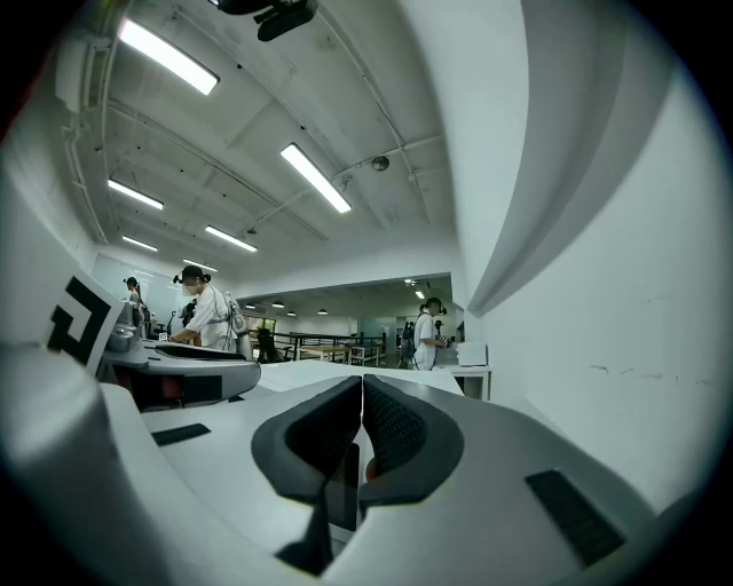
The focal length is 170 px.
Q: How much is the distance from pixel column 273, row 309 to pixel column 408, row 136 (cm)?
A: My estimate is 611.0 centimeters.
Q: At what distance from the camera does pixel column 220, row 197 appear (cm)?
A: Its depth is about 274.5 centimeters.
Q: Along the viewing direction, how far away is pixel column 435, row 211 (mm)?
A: Approximately 2631 millimeters.
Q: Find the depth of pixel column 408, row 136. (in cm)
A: 150.6 centimeters or so.
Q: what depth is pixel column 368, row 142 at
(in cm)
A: Its depth is about 175.1 centimeters.
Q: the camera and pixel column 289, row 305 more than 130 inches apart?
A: yes
